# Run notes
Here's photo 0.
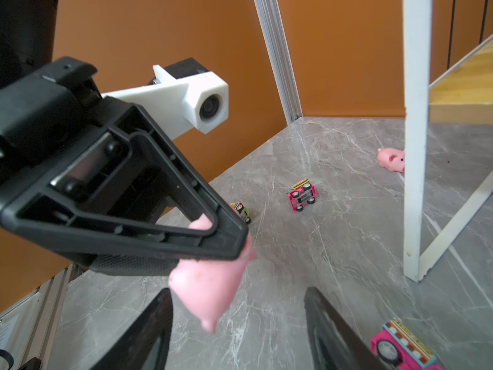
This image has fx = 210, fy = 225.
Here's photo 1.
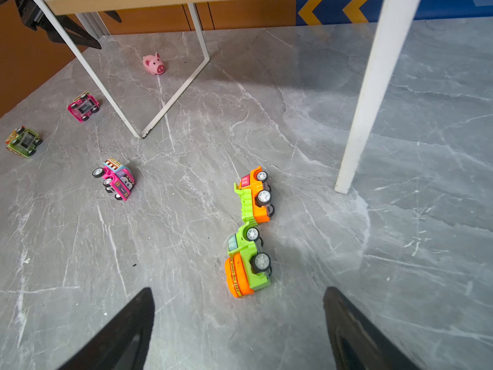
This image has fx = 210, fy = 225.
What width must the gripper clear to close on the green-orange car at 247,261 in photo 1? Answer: 1.4 inches
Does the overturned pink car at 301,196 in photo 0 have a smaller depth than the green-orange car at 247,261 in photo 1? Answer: no
